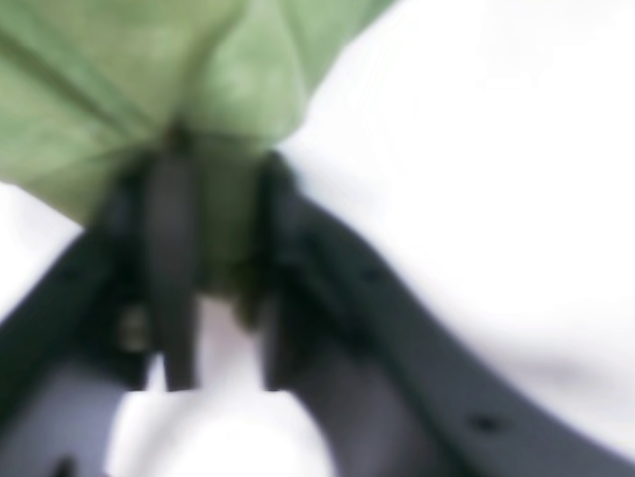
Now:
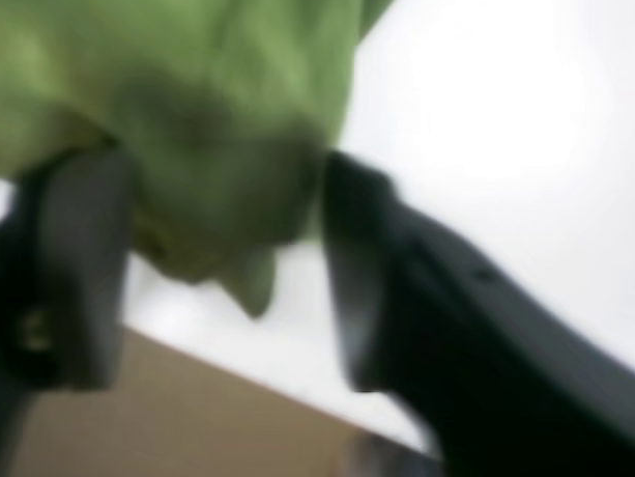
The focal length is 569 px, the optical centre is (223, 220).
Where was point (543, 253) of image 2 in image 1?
out of view
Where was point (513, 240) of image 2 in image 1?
out of view
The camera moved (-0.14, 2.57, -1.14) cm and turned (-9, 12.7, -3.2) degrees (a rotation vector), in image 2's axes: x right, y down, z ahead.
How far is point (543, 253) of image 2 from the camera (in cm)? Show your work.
Same point in image 1: out of view, so can't triangulate
Depth ~ 16.5 cm
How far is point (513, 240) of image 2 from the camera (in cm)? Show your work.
Same point in image 1: out of view, so can't triangulate
Depth ~ 16.5 cm
